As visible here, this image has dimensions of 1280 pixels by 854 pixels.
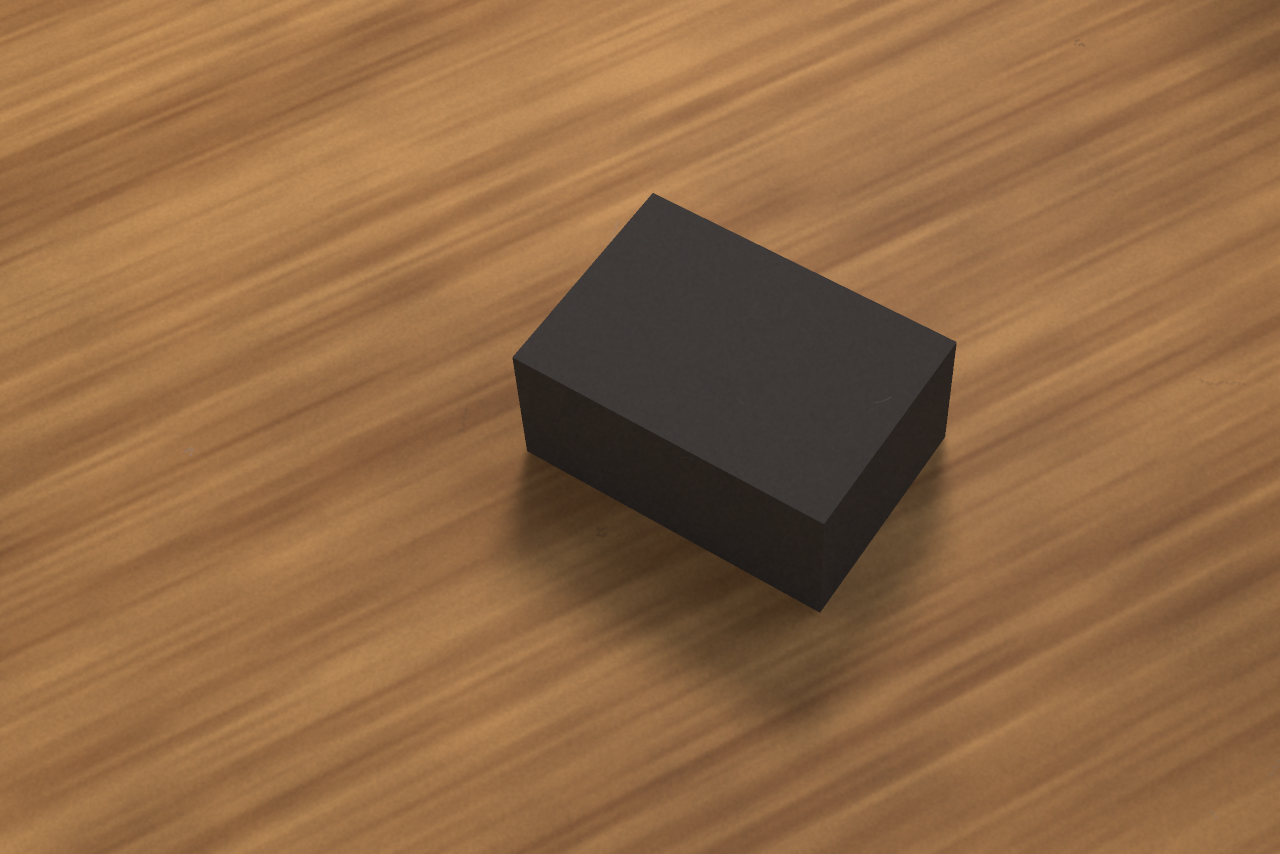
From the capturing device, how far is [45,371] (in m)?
0.433

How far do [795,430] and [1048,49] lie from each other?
13.2cm

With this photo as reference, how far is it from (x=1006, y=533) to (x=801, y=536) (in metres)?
0.046

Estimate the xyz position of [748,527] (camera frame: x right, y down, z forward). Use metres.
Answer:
(0.019, 0.017, 0.388)

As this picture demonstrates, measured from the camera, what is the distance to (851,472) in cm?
37.7

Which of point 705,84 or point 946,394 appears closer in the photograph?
point 946,394

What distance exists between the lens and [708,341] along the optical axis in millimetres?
393

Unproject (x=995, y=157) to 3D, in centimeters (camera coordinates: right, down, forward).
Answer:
(7.2, -5.5, 45.3)

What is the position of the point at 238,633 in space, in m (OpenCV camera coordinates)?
(-0.072, 0.037, 0.399)

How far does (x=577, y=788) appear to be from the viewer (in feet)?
1.243

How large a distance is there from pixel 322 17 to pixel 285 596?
144 mm

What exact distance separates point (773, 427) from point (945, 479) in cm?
4.4

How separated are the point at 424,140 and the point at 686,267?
85mm

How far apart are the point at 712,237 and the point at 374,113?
97 mm

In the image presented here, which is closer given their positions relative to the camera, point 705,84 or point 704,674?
point 704,674

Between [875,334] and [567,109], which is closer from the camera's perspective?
[875,334]

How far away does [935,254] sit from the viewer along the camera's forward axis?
1.443 ft

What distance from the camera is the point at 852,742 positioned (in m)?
0.382

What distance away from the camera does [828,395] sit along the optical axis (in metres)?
0.386

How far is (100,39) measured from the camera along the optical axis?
483mm

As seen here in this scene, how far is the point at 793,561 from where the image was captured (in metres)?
0.387
